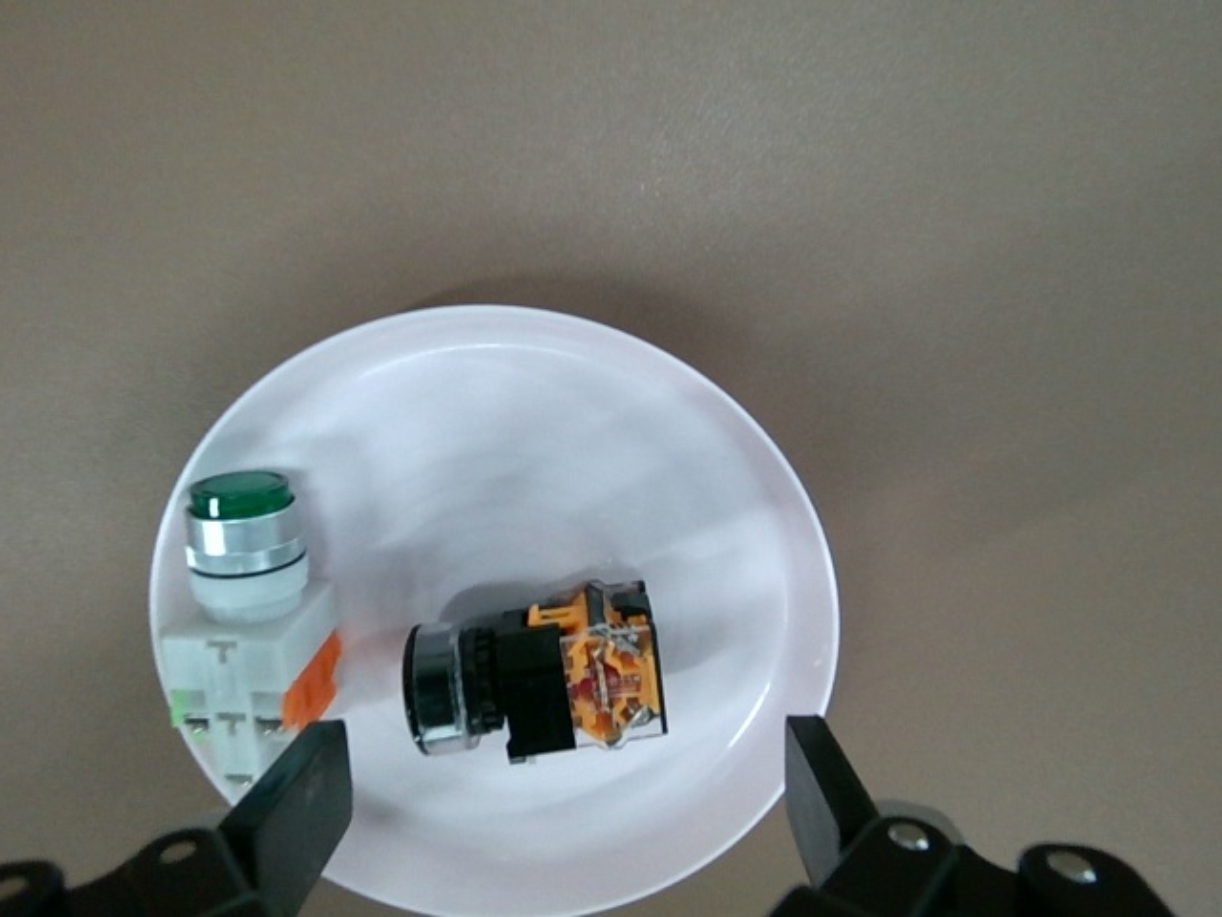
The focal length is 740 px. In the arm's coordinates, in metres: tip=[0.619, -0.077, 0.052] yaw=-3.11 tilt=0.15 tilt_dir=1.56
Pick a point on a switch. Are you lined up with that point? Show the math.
Switch: pixel (535, 688)
Where the gripper would land: (573, 658)
Offset right in the picture ≈ -0.010 m
Offset up in the picture ≈ -0.008 m
Picture right, in the arm's axes = (cos(yaw), sin(yaw)) = (cos(-3.11), sin(-3.11)) = (-1.000, -0.032)
Picture up, in the arm's axes = (-sin(yaw), cos(yaw)) = (0.032, -1.000)
Move = offset right × picture right + offset up × picture up = -0.010 × (-1.000, -0.032) + (-0.008) × (0.032, -1.000) = (0.010, 0.008) m
New position = tip + move = (0.619, -0.077) + (0.010, 0.008) = (0.629, -0.069) m
Distance to move = √(0.010² + 0.008²) = 0.013 m
Lined up (within 0.02 m)? 0.013 < 0.02, so yes
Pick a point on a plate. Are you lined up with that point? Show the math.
Plate: pixel (495, 440)
Where the gripper would land: (573, 658)
Offset right in the picture ≈ -0.021 m
Offset up in the picture ≈ 0.053 m
Picture right, in the arm's axes = (cos(yaw), sin(yaw)) = (cos(-3.11), sin(-3.11)) = (-1.000, -0.032)
Picture up, in the arm's axes = (-sin(yaw), cos(yaw)) = (0.032, -1.000)
Move = offset right × picture right + offset up × picture up = -0.021 × (-1.000, -0.032) + 0.053 × (0.032, -1.000) = (0.023, -0.052) m
New position = tip + move = (0.619, -0.077) + (0.023, -0.052) = (0.642, -0.129) m
Distance to move = √(0.023² + (-0.052)²) = 0.057 m
Lined up (within 0.02 m)? 0.057 ≥ 0.02, so no
